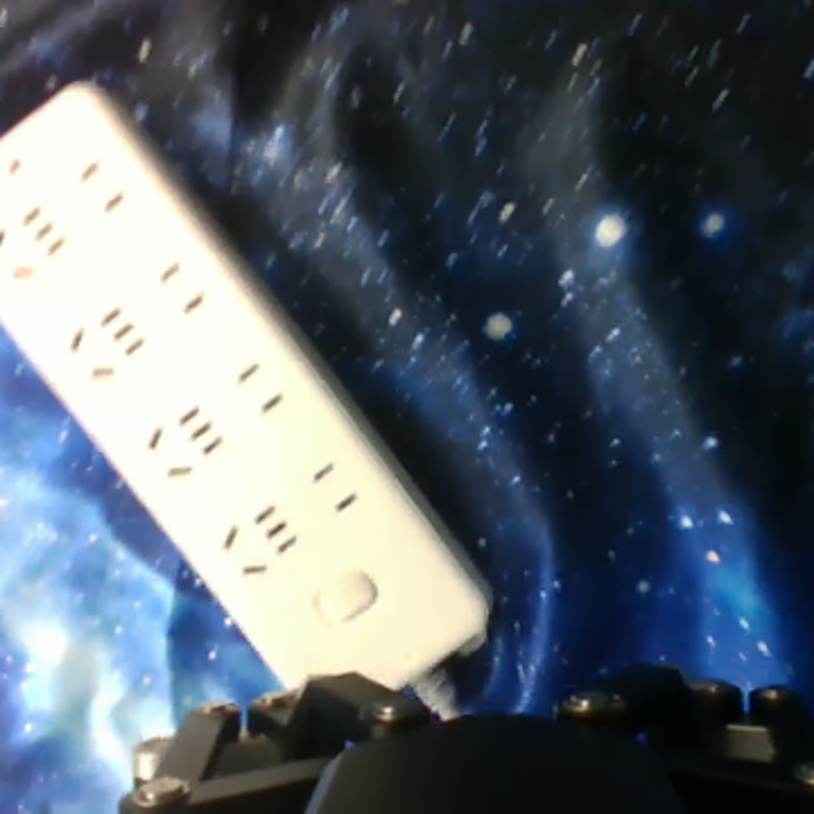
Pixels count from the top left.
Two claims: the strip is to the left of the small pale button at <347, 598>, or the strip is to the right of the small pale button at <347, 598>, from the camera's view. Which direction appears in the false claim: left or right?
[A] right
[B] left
A

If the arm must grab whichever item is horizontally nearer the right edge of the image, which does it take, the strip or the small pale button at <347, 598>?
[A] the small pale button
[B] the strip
A

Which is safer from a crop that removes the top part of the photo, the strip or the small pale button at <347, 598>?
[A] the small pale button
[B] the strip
A

